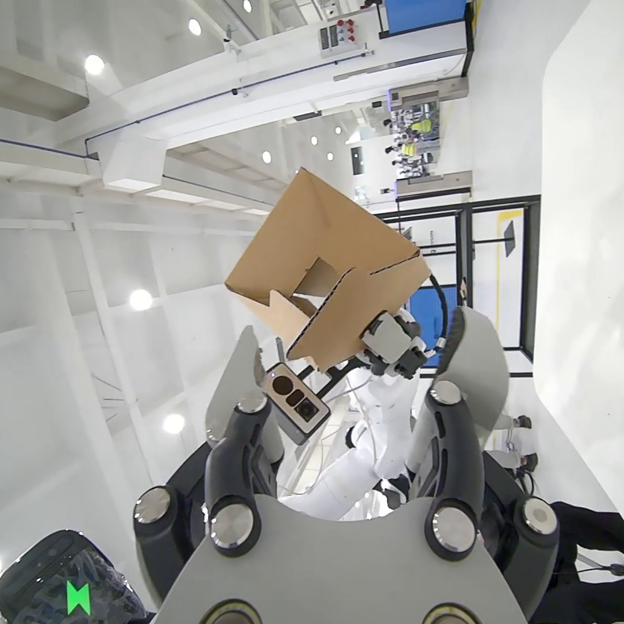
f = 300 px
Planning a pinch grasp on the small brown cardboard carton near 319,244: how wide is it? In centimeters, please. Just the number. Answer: 8.1
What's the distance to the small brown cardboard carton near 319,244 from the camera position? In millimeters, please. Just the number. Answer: 167
